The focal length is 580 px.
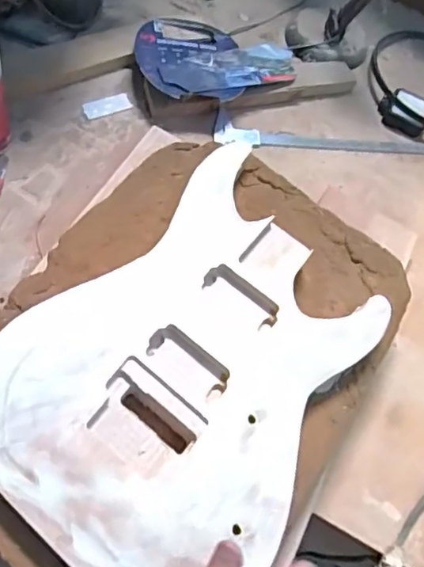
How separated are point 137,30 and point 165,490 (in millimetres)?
694

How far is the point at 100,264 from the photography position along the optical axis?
636 mm

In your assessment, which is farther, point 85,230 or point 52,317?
point 85,230

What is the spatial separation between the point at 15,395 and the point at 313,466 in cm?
29.2

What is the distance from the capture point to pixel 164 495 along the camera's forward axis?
20.56 inches

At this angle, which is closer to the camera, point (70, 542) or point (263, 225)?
point (70, 542)

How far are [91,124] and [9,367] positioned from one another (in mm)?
431

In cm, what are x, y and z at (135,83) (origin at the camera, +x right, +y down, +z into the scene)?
(-12.7, -33.4, 90.7)

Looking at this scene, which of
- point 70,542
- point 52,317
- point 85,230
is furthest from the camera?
point 85,230

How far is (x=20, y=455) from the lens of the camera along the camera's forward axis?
0.512m

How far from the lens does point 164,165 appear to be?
0.695m

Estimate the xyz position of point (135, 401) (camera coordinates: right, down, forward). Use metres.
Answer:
(-0.077, 0.110, 0.586)

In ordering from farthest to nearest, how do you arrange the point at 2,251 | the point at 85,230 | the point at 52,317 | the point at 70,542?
the point at 2,251 → the point at 85,230 → the point at 52,317 → the point at 70,542

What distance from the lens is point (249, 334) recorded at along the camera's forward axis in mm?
599

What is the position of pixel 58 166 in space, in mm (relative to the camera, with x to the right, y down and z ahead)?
(-218, -168, 785)

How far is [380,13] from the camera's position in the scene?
3.433 feet

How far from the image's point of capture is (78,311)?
571 millimetres

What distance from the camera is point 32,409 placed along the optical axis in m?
0.523

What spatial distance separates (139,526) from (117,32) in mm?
707

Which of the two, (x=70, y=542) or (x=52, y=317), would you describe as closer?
(x=70, y=542)

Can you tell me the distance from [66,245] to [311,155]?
1.427ft

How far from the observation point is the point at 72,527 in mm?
502

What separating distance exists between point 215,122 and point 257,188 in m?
0.204
